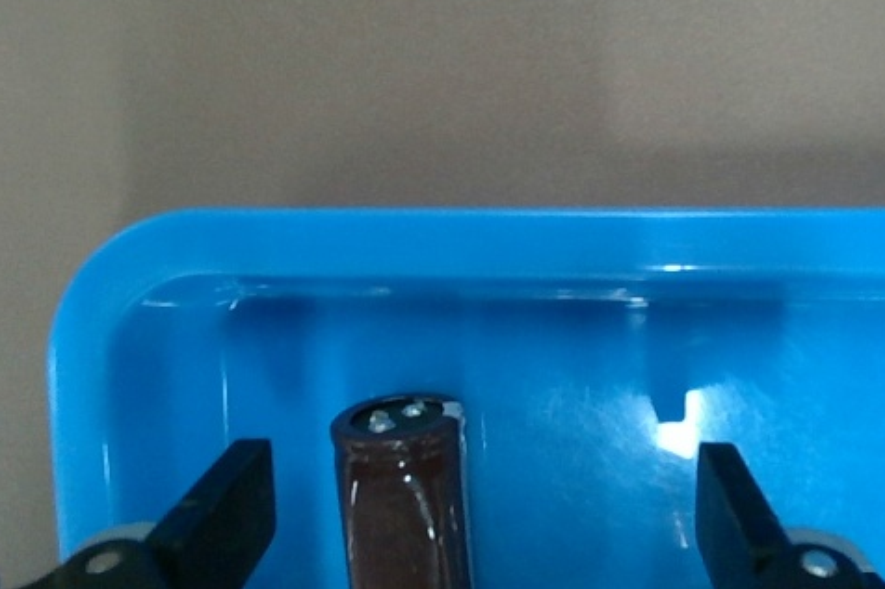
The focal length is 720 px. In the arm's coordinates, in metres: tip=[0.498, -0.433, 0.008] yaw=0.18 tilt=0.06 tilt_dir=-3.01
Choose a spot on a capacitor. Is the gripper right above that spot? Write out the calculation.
Capacitor: pixel (408, 519)
Where the gripper would land: (491, 458)
Gap right in the image ~ -0.015 m
Gap up in the image ~ -0.002 m
Image right, in the arm's axes = (cos(yaw), sin(yaw)) = (cos(0.18), sin(0.18)) = (0.984, 0.179)
Image up, in the arm's axes = (-sin(yaw), cos(yaw)) = (-0.179, 0.984)
Move = gap right * image right + gap up * image up = -0.015 * (0.984, 0.179) + (-0.002) * (-0.179, 0.984) = (-0.014, -0.005) m
Target = tip + move = (0.498, -0.433) + (-0.014, -0.005) = (0.484, -0.438) m
Distance to move = sqrt((-0.014)**2 + (-0.005)**2) = 0.015 m
Lined up (within 0.02 m)? 0.015 < 0.02, so yes
